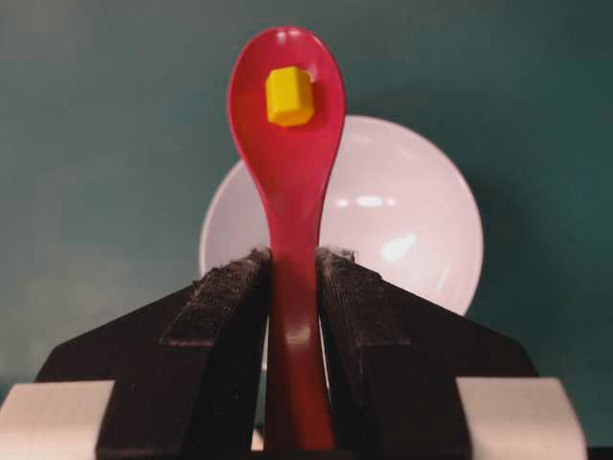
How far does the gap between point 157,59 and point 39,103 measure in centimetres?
9.9

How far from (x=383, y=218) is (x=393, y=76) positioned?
0.357 ft

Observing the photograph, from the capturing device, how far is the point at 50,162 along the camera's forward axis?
0.46 meters

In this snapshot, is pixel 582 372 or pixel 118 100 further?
pixel 118 100

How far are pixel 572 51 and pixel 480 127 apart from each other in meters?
0.08

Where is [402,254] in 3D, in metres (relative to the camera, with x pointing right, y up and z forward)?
(0.060, -0.009, 0.375)

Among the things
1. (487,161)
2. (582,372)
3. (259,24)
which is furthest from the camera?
(259,24)

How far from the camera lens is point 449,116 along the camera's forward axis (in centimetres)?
41.0

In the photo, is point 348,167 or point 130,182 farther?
point 130,182

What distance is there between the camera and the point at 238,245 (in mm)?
368

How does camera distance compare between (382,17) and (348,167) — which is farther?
(382,17)

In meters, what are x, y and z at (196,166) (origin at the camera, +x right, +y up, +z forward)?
(-0.074, 0.051, 0.435)

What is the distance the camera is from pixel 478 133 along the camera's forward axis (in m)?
0.40

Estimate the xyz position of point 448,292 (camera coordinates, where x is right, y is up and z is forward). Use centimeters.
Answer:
(7.8, -2.9, 33.3)

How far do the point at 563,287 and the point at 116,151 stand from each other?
1.033 ft

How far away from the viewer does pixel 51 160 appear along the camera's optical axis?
0.46 meters

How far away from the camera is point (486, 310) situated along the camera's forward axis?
368 millimetres

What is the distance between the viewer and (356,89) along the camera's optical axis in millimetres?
429

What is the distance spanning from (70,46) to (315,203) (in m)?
0.41

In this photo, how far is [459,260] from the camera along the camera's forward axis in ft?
1.10

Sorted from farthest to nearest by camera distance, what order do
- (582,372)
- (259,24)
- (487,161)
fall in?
(259,24)
(487,161)
(582,372)

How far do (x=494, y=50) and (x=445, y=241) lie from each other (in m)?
0.15

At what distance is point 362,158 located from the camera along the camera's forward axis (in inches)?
14.71
